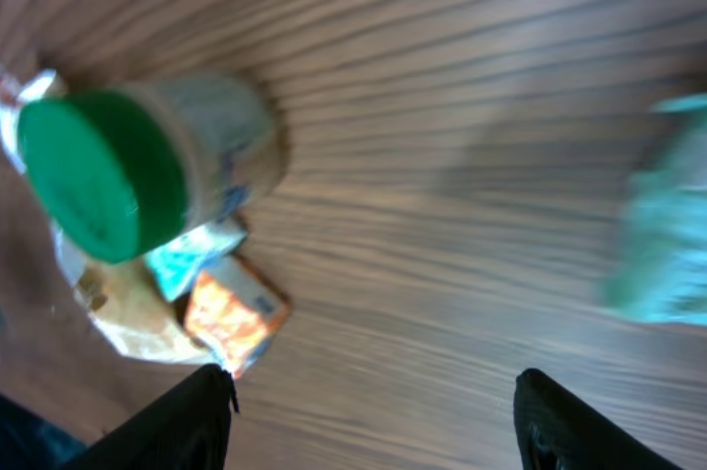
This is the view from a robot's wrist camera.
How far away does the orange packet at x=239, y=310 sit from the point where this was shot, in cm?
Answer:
24.6 centimetres.
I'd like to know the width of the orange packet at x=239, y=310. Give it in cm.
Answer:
5.5 centimetres.
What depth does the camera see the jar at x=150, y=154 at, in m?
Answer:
0.153 metres.
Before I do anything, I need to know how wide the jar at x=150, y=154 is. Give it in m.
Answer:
0.062 metres.
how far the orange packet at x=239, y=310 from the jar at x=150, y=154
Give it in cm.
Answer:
11.8 centimetres.
